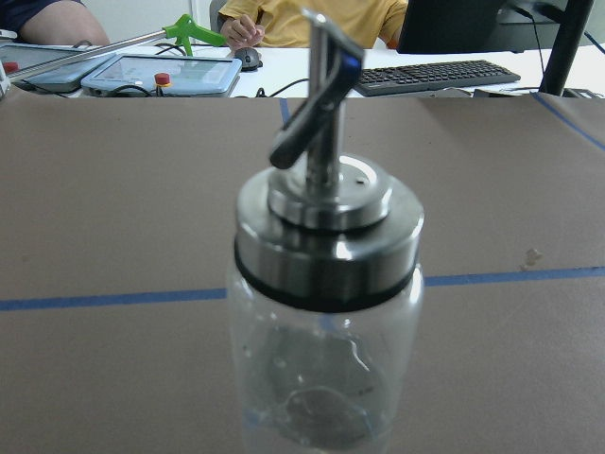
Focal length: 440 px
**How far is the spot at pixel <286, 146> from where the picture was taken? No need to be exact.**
12 cm.

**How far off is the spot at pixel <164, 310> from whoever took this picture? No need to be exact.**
30 cm.

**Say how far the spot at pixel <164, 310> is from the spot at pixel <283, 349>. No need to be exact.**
18 cm.

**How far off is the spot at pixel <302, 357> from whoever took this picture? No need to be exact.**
15 cm.

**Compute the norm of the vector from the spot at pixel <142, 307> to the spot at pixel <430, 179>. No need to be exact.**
32 cm.

